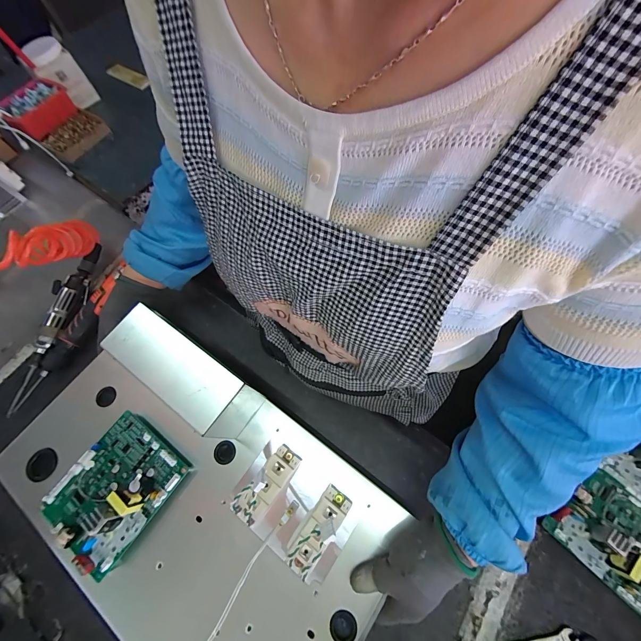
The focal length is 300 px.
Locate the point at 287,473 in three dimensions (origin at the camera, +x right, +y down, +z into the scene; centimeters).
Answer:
(-4.2, 19.5, 38.4)

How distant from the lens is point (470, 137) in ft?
0.43

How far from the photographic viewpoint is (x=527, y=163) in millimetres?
130

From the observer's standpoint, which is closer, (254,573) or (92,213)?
(254,573)

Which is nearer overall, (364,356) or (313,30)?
(313,30)

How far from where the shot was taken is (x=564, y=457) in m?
0.26

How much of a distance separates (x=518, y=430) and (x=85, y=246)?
785 mm

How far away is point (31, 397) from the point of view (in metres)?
0.55

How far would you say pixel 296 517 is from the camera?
0.40 meters

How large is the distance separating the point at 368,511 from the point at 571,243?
0.38 m

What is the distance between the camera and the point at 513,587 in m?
0.40

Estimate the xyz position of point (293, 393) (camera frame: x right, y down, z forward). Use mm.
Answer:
(-45, 122, 504)

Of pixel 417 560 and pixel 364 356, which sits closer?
pixel 364 356

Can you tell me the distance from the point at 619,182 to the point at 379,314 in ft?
0.41

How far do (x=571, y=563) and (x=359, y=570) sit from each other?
29.0 centimetres

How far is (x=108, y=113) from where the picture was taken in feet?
2.98

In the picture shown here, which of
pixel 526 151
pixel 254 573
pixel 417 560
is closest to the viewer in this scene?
pixel 526 151

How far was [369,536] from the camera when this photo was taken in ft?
1.24

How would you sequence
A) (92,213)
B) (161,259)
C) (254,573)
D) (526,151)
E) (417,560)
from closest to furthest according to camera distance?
(526,151) → (417,560) → (254,573) → (161,259) → (92,213)

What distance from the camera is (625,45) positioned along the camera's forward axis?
0.11 metres

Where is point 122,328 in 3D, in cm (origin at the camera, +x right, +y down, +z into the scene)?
(-25.7, 1.0, 39.2)

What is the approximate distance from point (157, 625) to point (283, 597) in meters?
0.15

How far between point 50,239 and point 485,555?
79.6 centimetres
